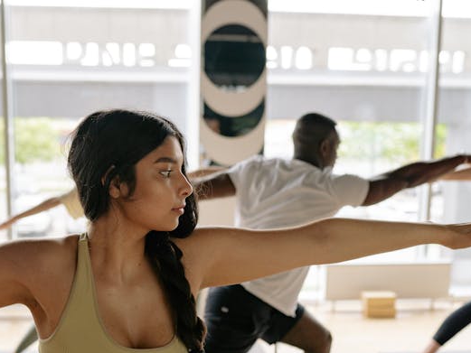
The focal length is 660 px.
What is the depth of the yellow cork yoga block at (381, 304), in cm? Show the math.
Opposite edges: (362, 304), (395, 304)
Actual size ≈ 23.8 cm
Size in the image = 395 − 362 = 33 px
Distance = focal length × actual size / size in the image = 660 × 23.8 / 33 = 476.0 cm
